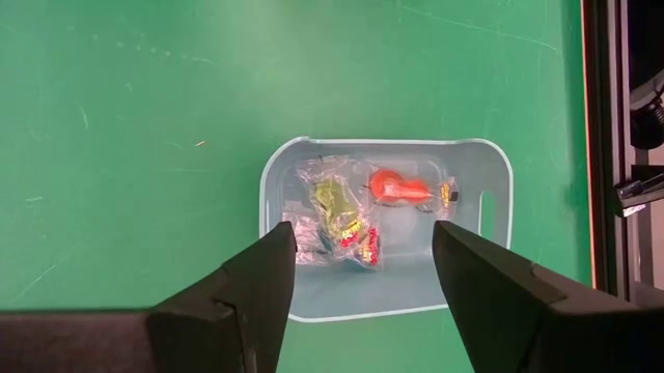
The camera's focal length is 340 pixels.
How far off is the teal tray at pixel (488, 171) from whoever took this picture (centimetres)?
21.9

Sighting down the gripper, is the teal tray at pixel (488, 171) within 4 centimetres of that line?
No.

